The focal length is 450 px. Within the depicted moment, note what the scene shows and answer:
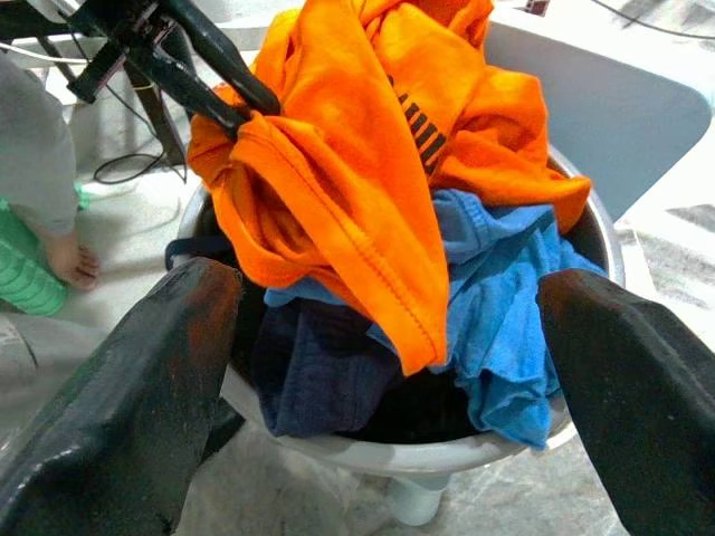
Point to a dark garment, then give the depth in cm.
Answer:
(318,369), 24.2 cm

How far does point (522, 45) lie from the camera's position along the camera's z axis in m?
0.362

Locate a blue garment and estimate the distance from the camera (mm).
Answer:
(502, 303), 253 mm

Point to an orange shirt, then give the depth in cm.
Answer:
[348,146], 22.3 cm

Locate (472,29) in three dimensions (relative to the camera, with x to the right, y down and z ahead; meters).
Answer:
(0.069, -0.141, 0.268)

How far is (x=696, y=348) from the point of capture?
0.066m

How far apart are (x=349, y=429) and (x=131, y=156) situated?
1.116m

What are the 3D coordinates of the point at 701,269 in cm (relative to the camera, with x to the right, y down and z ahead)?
(71.3, 0.7, 93.4)

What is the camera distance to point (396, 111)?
0.225 m

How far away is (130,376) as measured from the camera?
61 mm

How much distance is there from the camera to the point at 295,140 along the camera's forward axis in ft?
0.688

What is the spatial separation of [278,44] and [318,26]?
3.8cm

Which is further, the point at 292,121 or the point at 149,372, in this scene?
the point at 292,121

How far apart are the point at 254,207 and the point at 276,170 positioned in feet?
0.090

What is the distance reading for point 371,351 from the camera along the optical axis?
256 millimetres

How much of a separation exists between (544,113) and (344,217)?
15.3 cm

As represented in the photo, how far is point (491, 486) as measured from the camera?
28.46 inches

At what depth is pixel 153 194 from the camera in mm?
1072

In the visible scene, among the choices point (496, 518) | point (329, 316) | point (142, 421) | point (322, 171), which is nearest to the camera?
point (142, 421)

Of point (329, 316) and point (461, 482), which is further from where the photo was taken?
point (461, 482)
